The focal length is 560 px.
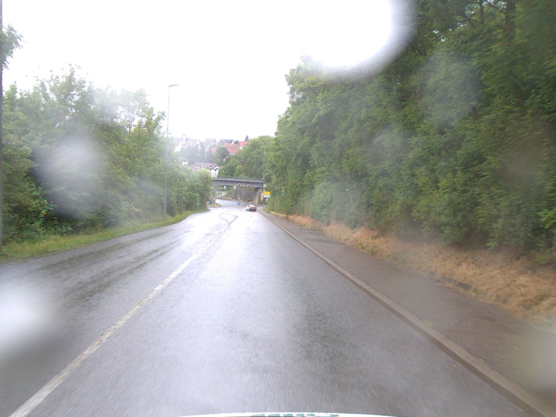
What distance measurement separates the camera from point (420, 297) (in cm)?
949

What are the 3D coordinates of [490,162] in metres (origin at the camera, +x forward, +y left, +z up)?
(12.69, -4.76, 0.98)

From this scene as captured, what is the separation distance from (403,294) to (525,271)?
2.86 m

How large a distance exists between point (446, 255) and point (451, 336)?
8425mm

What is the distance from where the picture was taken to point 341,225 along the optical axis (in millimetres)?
32304

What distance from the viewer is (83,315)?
7671 mm

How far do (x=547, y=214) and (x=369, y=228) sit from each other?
14.9 meters

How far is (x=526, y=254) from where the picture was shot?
11.5 metres

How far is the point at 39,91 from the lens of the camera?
2422 cm

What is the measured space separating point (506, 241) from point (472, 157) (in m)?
2.28

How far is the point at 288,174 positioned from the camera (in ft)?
234

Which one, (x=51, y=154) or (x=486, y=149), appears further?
(x=51, y=154)

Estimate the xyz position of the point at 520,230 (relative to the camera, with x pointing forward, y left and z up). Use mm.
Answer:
(10954, -4682, -399)

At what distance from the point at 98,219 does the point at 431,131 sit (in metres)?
16.9

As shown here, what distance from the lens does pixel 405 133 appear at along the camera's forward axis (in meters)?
19.4

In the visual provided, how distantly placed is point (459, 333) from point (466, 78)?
29.3ft

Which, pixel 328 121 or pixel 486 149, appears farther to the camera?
pixel 328 121

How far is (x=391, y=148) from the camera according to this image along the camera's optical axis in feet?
68.0

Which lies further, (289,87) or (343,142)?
(289,87)

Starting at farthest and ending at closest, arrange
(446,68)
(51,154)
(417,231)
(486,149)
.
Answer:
(51,154) > (417,231) > (446,68) > (486,149)

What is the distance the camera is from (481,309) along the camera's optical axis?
8787 mm

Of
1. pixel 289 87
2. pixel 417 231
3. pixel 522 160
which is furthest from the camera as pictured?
pixel 289 87

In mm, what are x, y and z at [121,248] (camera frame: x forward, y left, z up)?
(18187, 5109, -1256)
